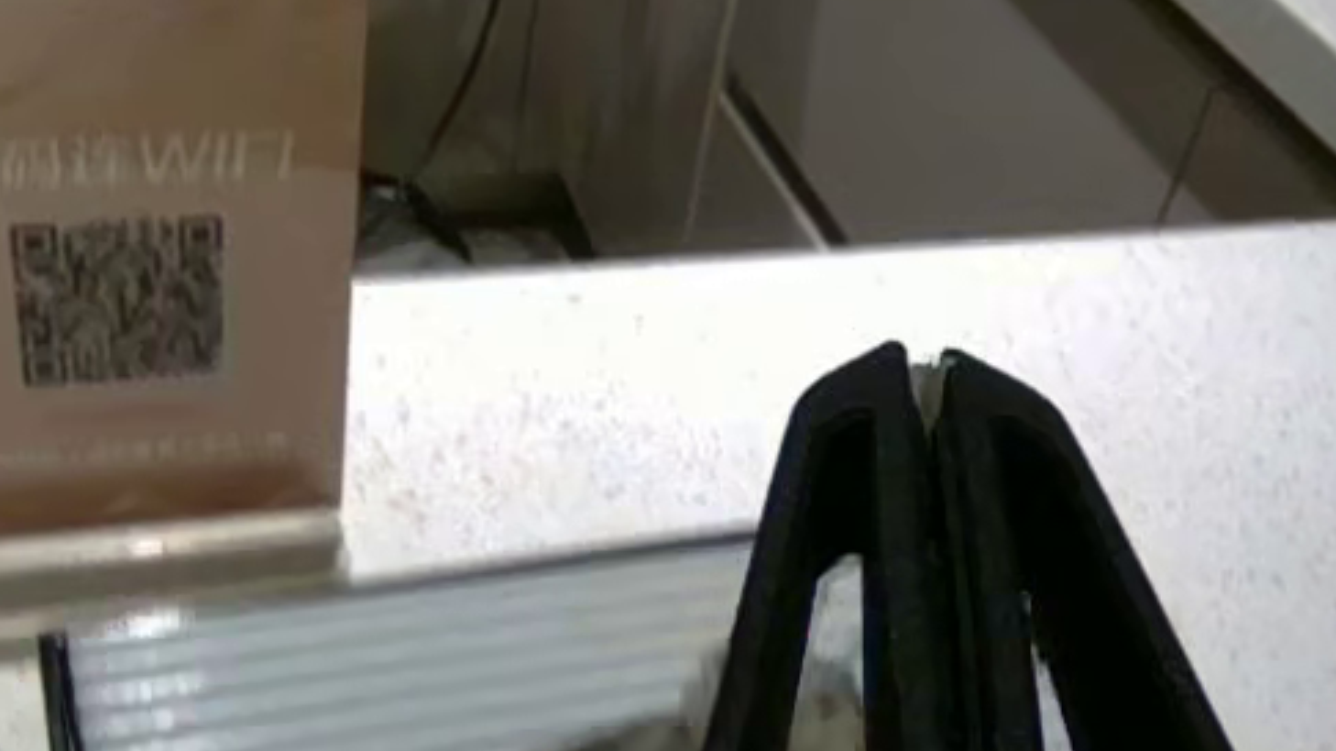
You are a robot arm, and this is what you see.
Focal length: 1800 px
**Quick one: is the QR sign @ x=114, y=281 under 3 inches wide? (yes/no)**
yes

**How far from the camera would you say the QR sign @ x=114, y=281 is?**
Close to 38.7 centimetres.

